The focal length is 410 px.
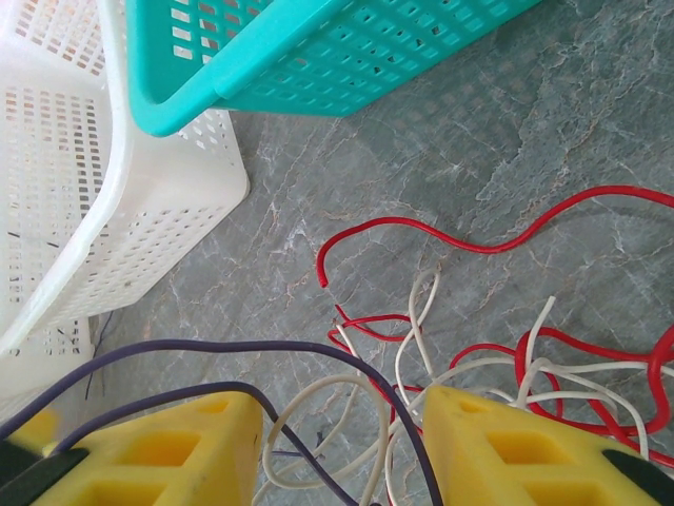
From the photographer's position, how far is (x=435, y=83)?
0.665ft

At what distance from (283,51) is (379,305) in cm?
13.2

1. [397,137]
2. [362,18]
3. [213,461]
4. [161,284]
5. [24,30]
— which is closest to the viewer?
[213,461]

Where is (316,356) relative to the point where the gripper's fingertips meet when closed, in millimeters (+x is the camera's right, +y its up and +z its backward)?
(-15, -27, -145)

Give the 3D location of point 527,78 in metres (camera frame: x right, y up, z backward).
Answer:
(0.079, 0.073, -0.174)

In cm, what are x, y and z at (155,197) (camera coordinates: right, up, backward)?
(-10.0, 2.8, -22.0)

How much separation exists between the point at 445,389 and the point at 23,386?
41.6 cm

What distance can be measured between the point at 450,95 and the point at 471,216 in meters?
0.06

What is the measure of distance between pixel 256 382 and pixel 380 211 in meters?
0.14

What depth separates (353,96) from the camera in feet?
0.67

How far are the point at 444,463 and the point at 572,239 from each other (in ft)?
0.38

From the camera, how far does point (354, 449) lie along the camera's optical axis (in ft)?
0.70

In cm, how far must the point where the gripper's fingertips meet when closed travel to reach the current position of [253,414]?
2.0

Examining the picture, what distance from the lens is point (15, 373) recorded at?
0.35 metres

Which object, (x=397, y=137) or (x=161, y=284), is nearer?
(x=397, y=137)

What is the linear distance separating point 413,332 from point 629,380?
3.37 inches

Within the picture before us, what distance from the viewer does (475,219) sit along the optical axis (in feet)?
0.60

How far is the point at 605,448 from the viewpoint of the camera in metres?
0.06

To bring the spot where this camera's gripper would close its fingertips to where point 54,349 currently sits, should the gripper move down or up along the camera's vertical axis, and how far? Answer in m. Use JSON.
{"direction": "down", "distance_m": 0.060}

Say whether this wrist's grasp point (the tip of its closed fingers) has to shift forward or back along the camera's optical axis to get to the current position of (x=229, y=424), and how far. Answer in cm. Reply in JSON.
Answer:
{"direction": "back", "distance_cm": 2.1}

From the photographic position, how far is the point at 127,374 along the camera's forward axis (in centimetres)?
38.9

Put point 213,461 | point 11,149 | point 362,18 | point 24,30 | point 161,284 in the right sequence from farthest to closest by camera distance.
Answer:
point 24,30, point 11,149, point 161,284, point 362,18, point 213,461

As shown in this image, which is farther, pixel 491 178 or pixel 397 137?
pixel 397 137

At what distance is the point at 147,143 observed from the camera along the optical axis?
19.4cm

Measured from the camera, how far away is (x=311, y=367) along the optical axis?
24.0cm

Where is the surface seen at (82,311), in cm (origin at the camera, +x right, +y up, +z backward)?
(-20.2, -4.8, -31.9)
